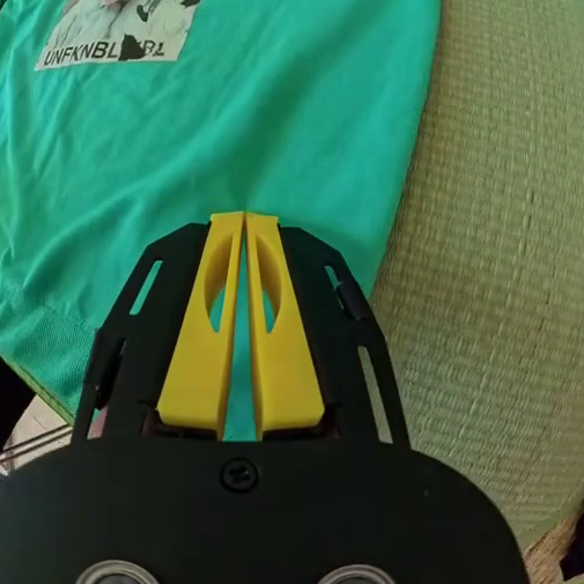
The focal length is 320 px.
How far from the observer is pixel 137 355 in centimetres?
6.8

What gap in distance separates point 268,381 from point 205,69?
20.3 centimetres

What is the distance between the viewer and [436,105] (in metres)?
0.153

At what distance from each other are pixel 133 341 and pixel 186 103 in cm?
17.6

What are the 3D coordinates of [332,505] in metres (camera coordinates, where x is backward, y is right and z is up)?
(-0.050, 0.008, -0.036)

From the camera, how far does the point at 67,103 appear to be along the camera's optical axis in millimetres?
198

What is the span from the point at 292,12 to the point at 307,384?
0.219 m

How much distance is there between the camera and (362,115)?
0.156 meters

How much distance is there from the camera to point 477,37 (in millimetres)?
143

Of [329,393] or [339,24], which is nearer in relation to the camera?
[329,393]

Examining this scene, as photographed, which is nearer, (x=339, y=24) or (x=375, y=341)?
(x=375, y=341)

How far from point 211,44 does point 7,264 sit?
24.5 cm

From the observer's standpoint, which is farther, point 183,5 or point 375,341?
point 183,5

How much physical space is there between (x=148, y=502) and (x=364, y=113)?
0.181 m

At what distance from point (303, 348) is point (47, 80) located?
34.2cm

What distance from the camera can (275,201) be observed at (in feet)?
0.555

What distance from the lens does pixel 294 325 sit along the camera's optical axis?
0.081m

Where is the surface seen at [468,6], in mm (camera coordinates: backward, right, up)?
(-141, 126, 172)

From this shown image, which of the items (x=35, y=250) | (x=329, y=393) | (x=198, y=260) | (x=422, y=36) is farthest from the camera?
(x=35, y=250)

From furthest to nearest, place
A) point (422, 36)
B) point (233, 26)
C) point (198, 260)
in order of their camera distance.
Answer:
1. point (233, 26)
2. point (422, 36)
3. point (198, 260)

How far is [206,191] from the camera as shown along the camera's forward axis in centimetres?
17.4

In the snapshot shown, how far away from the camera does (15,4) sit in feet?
0.686

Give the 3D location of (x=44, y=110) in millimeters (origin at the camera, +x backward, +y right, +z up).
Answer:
(-205, -224, 158)
